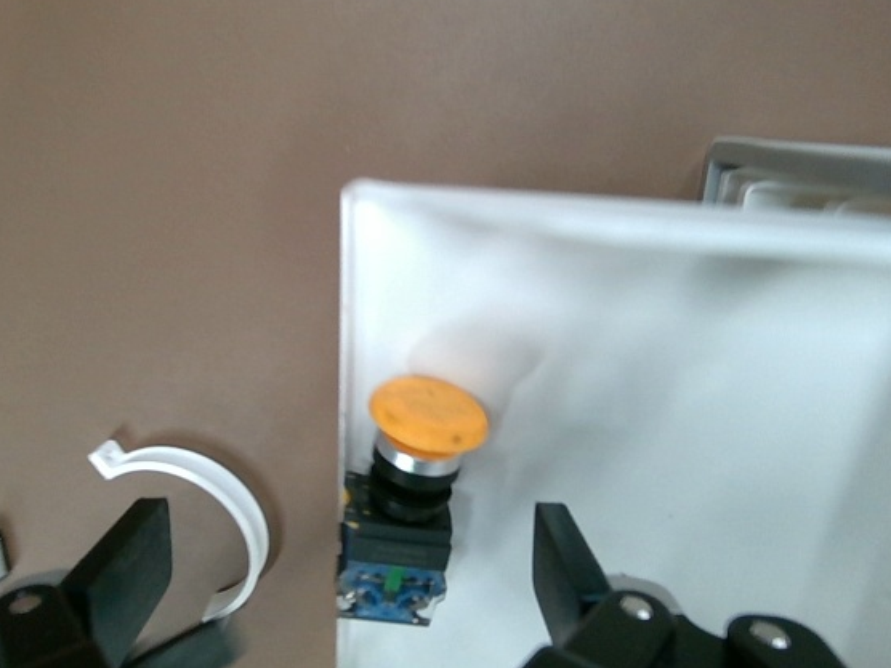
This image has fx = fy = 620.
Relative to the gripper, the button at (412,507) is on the right.
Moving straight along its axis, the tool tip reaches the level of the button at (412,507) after 4cm.
